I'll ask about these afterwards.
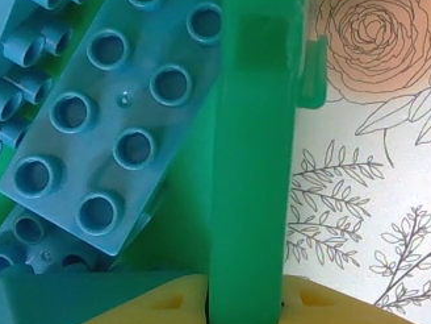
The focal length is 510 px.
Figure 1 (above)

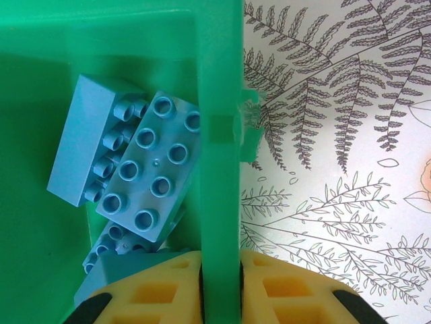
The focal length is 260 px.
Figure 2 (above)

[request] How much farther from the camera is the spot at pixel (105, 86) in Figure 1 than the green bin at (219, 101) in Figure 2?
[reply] 6.3 centimetres
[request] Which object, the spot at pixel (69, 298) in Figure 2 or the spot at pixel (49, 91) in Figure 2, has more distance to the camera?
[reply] The spot at pixel (69, 298) in Figure 2
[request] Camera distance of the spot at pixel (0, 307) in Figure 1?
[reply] Approximately 13.0 centimetres
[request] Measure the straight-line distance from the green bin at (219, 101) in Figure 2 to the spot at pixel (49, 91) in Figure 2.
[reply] Approximately 11.9 centimetres
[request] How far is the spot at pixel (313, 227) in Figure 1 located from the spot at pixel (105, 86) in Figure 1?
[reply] Approximately 8.2 centimetres
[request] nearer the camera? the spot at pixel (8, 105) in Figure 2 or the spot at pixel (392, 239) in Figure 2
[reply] The spot at pixel (8, 105) in Figure 2
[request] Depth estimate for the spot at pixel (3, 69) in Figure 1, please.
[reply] Approximately 12.2 centimetres
